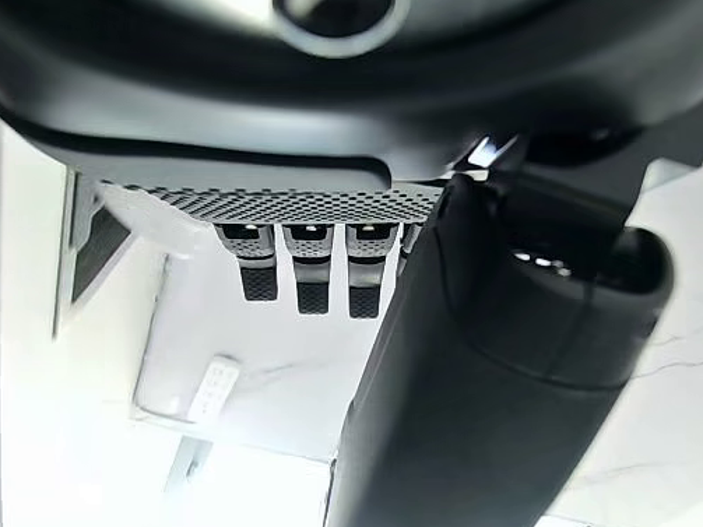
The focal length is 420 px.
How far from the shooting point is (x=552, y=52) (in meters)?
0.051

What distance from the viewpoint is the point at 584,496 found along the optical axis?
2.977ft

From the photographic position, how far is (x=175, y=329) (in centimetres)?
81.0

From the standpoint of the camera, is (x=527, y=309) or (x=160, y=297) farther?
(x=160, y=297)

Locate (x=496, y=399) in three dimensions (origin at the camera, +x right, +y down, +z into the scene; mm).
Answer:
(24, 22, 68)

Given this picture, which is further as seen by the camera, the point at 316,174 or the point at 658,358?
the point at 658,358

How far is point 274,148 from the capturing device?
0.064 m

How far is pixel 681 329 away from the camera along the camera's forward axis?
2.436 feet

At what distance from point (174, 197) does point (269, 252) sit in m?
0.069

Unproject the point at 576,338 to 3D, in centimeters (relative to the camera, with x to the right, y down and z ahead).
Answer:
(3.2, 1.1, 6.0)

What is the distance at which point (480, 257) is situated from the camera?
63 millimetres

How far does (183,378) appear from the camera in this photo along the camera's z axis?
845 mm

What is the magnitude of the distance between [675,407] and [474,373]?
38.55 inches

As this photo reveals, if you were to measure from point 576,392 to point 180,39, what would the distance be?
74 mm

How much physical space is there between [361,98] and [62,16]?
36 millimetres

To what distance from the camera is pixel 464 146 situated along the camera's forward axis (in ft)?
0.206

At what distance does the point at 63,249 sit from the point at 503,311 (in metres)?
0.329

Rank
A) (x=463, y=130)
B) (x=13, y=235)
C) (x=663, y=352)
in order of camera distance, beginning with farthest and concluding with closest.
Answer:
(x=663, y=352) > (x=13, y=235) > (x=463, y=130)

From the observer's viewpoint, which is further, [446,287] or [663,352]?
[663,352]

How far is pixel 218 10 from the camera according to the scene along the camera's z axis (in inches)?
2.04

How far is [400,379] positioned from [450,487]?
0.023 meters

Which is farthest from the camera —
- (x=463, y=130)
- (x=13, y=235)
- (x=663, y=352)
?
(x=663, y=352)

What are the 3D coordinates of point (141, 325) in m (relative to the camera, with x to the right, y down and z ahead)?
(-0.342, 0.101, 0.680)
